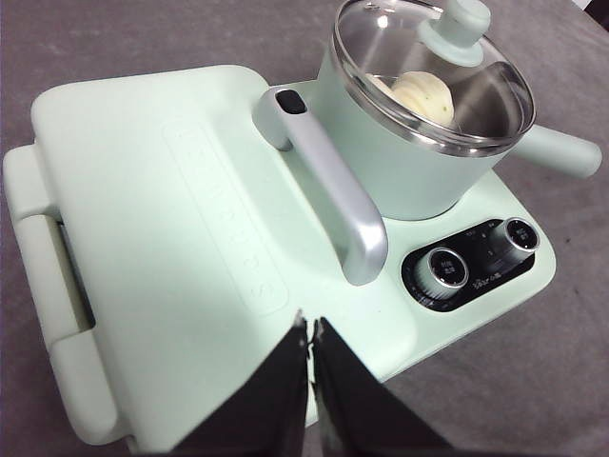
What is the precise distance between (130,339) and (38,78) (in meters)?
0.31

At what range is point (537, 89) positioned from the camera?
61.2cm

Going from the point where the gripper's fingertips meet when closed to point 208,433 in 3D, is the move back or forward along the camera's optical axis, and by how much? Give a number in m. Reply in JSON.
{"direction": "back", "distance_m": 0.052}

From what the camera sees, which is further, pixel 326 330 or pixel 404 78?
pixel 404 78

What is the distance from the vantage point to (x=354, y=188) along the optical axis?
9.84 inches

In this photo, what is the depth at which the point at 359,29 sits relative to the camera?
0.33 meters

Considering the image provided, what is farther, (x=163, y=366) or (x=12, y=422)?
(x=12, y=422)

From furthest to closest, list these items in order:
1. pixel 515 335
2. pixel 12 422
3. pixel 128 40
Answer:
pixel 128 40
pixel 515 335
pixel 12 422

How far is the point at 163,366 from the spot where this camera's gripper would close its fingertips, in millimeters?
122

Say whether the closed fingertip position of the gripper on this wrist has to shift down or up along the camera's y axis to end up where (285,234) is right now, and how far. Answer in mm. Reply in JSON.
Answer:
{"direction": "up", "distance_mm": 26}

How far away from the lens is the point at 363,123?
10.87 inches

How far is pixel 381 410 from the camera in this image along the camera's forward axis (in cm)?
7.6

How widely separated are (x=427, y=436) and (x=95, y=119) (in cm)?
28.4

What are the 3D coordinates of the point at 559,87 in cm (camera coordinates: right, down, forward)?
(36.0, -20.7, 63.3)

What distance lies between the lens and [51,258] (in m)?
0.24

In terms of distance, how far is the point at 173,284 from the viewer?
0.24m

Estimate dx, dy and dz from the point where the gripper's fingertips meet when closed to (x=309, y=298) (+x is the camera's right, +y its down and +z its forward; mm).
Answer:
(-2, 11, 128)

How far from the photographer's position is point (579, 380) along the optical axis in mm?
375

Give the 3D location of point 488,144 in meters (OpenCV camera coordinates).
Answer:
(0.110, -0.053, 0.271)

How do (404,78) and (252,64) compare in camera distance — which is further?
(252,64)

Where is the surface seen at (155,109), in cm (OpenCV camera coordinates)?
(-10.7, -8.2, 29.8)

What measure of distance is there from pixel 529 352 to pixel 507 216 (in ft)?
0.39

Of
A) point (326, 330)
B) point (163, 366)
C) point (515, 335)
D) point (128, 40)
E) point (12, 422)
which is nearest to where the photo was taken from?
point (326, 330)

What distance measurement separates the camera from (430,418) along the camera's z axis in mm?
324

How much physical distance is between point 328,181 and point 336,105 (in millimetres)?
68

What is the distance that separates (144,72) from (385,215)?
284mm

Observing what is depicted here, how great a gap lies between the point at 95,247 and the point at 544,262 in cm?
33.5
